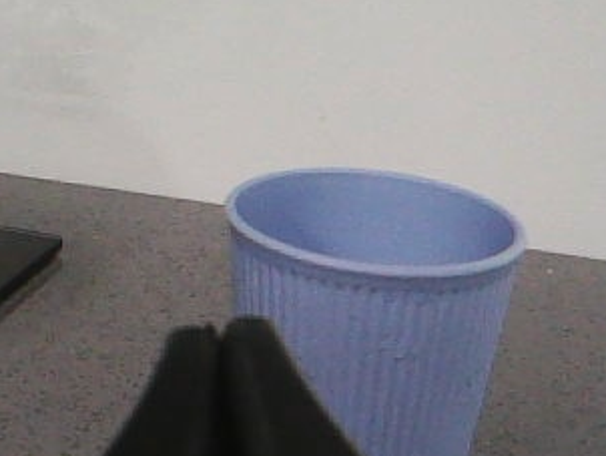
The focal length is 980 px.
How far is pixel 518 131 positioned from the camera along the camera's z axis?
555mm

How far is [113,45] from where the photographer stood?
0.581 meters

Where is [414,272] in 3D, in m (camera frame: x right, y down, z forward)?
(0.026, 0.010, 0.240)

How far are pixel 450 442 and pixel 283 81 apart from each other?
0.334 metres

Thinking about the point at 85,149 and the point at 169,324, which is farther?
the point at 85,149

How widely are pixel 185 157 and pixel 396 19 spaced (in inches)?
6.03

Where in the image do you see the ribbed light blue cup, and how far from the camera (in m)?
(374,320), 0.245 m

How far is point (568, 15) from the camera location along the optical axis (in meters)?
0.530

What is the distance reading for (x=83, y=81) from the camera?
23.31 inches

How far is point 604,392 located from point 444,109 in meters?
0.194

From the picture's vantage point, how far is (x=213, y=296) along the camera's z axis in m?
0.477

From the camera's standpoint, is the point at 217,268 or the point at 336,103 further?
the point at 336,103

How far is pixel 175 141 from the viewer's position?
23.43 inches

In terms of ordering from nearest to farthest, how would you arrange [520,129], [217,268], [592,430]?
[592,430] < [217,268] < [520,129]

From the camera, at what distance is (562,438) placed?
386 millimetres

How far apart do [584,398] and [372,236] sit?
0.492 feet

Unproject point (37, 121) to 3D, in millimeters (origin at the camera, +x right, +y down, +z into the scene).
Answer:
(-168, -66, 606)

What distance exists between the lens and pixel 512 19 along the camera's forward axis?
1.758 feet
